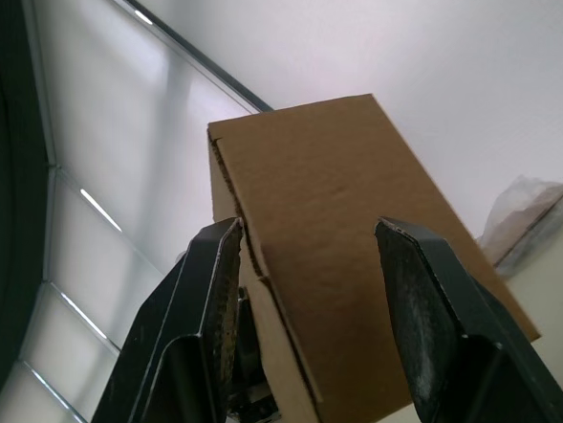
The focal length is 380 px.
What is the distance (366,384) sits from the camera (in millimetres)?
91

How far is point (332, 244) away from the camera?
0.110 meters

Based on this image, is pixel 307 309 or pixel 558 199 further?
pixel 558 199

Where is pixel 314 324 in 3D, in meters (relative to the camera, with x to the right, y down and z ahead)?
(0.008, 0.029, 0.097)

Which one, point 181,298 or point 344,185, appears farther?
point 344,185

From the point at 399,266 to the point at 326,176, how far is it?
4.8cm

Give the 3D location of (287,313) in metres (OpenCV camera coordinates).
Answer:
(0.001, 0.026, 0.098)

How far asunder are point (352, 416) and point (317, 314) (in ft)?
0.082

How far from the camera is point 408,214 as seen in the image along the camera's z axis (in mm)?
121

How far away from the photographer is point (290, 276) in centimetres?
10.3

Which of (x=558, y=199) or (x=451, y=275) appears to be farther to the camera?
(x=558, y=199)

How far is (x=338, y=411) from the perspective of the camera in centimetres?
8.8

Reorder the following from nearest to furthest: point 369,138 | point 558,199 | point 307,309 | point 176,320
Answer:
point 176,320 → point 307,309 → point 369,138 → point 558,199

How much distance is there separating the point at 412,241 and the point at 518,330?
24mm

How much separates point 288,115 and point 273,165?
23mm

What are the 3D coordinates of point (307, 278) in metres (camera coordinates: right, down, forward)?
(0.007, 0.018, 0.104)

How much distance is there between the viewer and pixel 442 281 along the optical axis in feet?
0.213

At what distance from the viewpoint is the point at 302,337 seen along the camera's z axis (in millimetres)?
95

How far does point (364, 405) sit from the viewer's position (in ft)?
0.293

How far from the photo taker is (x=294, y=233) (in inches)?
4.33

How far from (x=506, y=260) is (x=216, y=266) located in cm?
59.1

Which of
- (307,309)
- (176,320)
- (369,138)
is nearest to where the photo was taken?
(176,320)
